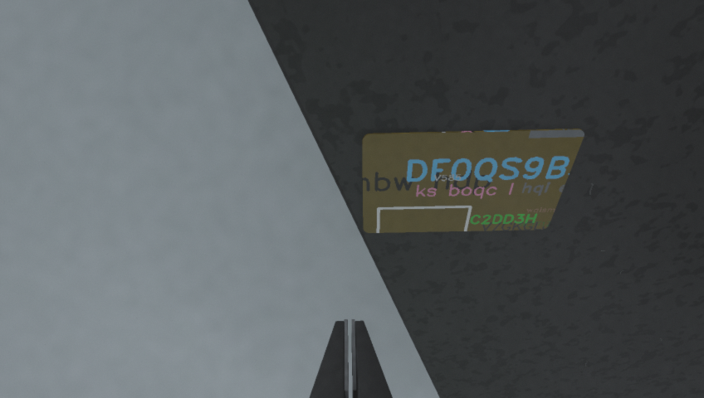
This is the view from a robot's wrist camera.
### Could you estimate how far the card at [465, 179] is from the camera in m?
0.175 metres.

### Any idea how far pixel [364, 312] is from pixel [336, 274] in m?
0.200 metres.

### How distant is pixel [394, 36] from the card at [465, 179] in m?
0.068 metres.

### Pick the nearer of pixel [394, 36] and pixel [364, 312].
Pixel [394, 36].

### How distant is pixel [564, 274] from pixel [279, 361] in m?
1.416 metres.

### Can you tell if pixel [702, 271] is closer to the camera than pixel [336, 274]? (yes/no)
Yes.

### What distance is pixel [279, 361] from the camera at in m?
1.474 metres.

### Pixel [177, 196] and pixel [564, 274]: which is further from the camera?
Pixel [177, 196].

